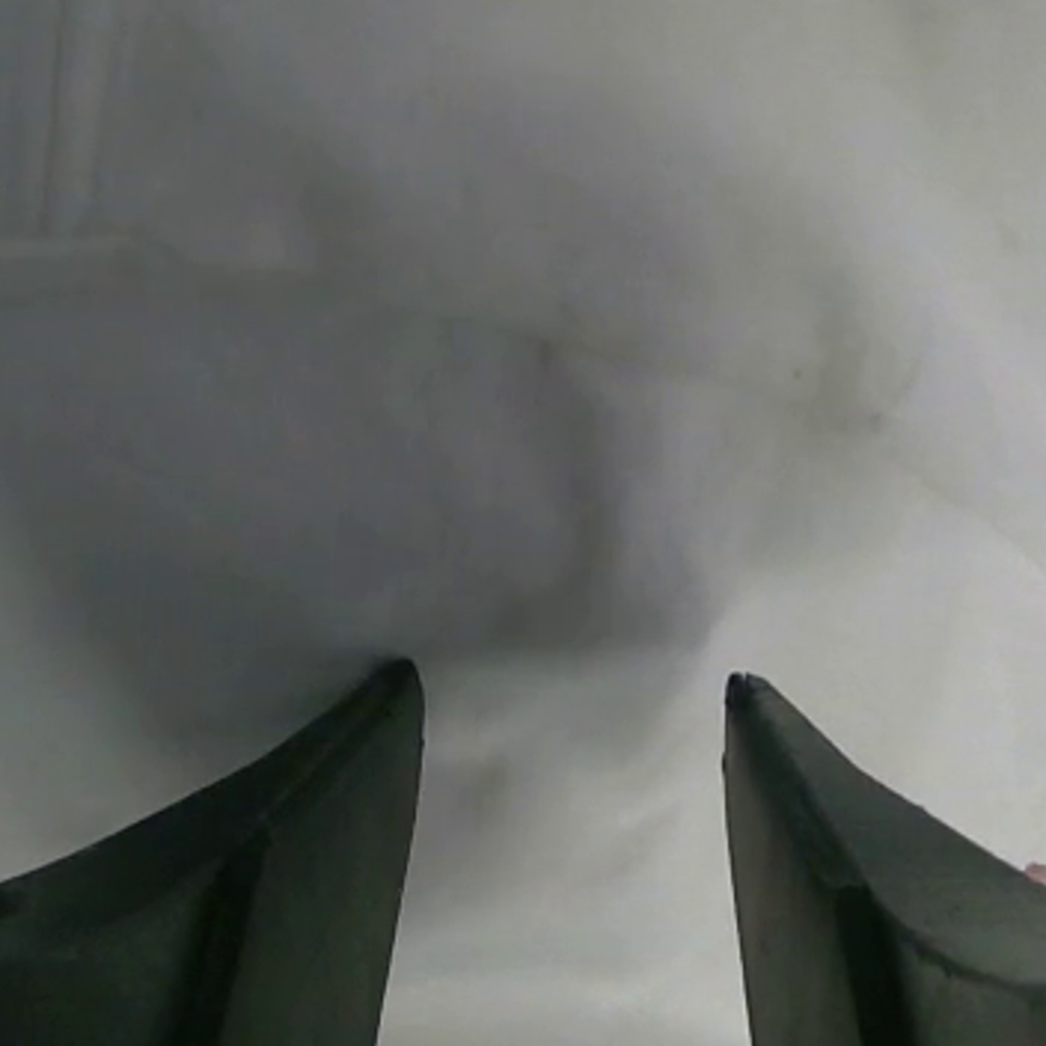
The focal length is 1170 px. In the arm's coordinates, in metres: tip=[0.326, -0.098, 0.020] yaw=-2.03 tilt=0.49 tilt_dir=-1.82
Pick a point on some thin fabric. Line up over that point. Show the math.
Thin fabric: pixel (952, 283)
Going straight down, the gripper lands at: (550, 666)
Gap right in the image ≈ 0.057 m
Gap up in the image ≈ 0.040 m
Image right, in the arm's axes = (cos(yaw), sin(yaw)) = (cos(-2.03), sin(-2.03)) = (-0.443, -0.896)
Image up, in the arm's axes = (-sin(yaw), cos(yaw)) = (0.896, -0.443)
Move = gap right × image right + gap up × image up = 0.057 × (-0.443, -0.896) + 0.040 × (0.896, -0.443) = (0.011, -0.069) m
Target = tip + move = (0.326, -0.098) + (0.011, -0.069) = (0.337, -0.167) m
Distance to move = √(0.011² + (-0.069)²) = 0.070 m
Lined up before moving (within 0.02 m)? 0.070 ≥ 0.02, so no
